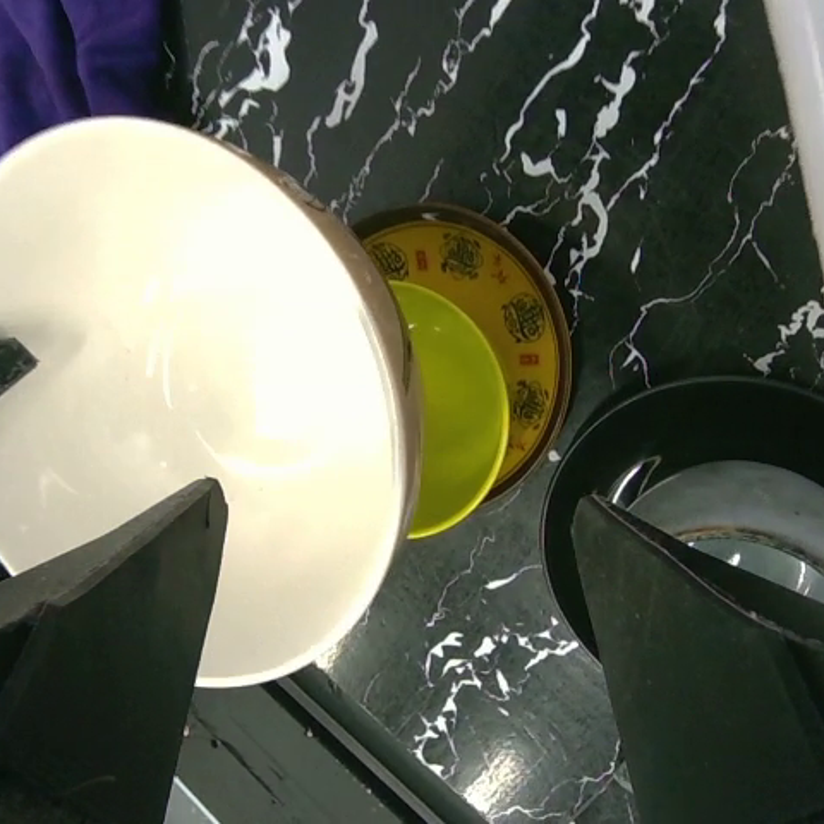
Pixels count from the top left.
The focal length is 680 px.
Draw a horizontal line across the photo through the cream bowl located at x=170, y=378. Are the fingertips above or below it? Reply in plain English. The fingertips appear below the cream bowl located at x=170, y=378 in the photo.
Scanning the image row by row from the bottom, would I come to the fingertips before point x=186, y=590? No.
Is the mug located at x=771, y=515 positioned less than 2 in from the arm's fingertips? No.
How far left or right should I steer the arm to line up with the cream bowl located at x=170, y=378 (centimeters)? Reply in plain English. The arm's lateral step to align the jaws with the cream bowl located at x=170, y=378 is 9.0 cm left.
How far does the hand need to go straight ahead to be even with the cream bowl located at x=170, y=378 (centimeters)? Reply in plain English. Along the tool axis, the cream bowl located at x=170, y=378 sits beyond the tool tip by 10.5 cm.
